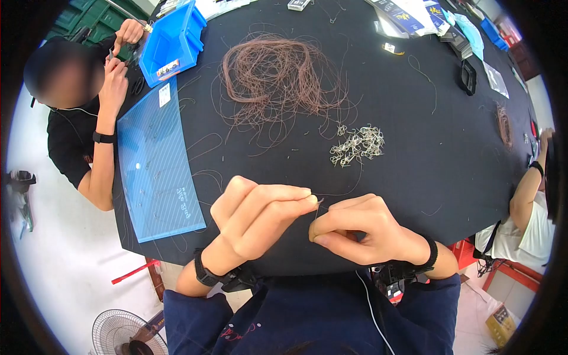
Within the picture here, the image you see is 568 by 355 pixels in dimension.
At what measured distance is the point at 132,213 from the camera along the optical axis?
11.63 inches

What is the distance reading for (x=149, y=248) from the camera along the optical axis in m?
0.296

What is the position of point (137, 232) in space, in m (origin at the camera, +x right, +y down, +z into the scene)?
(-0.336, 0.124, 0.299)

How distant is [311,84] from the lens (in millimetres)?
252

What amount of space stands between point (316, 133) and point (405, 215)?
0.201 m

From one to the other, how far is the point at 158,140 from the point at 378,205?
1.234 feet

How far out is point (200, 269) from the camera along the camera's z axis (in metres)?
0.213

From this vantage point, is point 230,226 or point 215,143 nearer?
point 230,226

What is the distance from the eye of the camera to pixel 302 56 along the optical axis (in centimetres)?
25.5

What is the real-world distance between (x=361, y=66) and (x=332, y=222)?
10.39 inches

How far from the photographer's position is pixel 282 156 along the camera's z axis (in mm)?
264

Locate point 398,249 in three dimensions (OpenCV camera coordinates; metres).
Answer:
(0.126, 0.078, 0.157)

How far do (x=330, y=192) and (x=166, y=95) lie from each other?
0.364 meters

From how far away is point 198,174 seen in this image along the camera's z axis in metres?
0.279

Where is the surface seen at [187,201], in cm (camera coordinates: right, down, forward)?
(-16.8, 4.0, 28.4)

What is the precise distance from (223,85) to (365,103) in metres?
0.239

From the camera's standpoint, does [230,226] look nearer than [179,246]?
Yes

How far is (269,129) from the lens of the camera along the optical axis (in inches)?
10.24

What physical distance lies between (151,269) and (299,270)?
1420 millimetres

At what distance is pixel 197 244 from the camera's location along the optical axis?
0.283 metres
